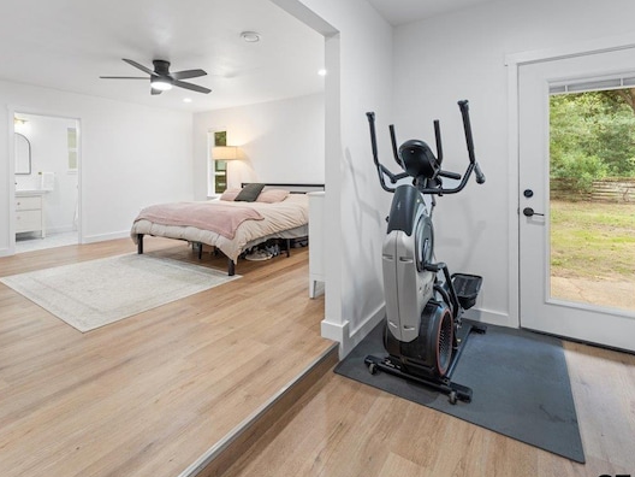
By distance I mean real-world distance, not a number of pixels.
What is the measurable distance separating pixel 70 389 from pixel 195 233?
101 inches

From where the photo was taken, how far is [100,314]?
111 inches

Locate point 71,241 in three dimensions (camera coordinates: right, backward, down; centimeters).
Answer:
(-434, -621, 5)

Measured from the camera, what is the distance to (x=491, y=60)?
8.58ft

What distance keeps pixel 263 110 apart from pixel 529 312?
17.9ft

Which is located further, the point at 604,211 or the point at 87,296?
the point at 87,296

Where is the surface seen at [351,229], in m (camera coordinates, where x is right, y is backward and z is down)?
(0.23, -2.44, -0.06)

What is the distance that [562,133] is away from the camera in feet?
8.14

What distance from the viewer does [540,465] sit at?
4.77 ft

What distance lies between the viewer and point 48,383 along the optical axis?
6.20ft

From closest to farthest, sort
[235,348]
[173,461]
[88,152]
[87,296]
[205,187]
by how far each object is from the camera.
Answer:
[173,461]
[235,348]
[87,296]
[88,152]
[205,187]

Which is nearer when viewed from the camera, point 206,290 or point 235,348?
point 235,348

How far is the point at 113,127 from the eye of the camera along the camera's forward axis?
6.15 metres

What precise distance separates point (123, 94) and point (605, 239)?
6.50m

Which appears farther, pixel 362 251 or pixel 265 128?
pixel 265 128

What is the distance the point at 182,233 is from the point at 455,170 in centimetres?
323

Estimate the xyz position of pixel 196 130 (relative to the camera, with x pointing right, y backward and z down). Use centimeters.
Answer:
(-257, -749, -228)

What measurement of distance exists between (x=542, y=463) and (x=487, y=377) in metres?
0.62

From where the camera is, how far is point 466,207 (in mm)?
2809

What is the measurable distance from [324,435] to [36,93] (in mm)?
6246

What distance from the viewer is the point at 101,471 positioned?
1.33 metres

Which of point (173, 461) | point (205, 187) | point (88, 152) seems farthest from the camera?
point (205, 187)

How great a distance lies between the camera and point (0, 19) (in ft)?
9.89
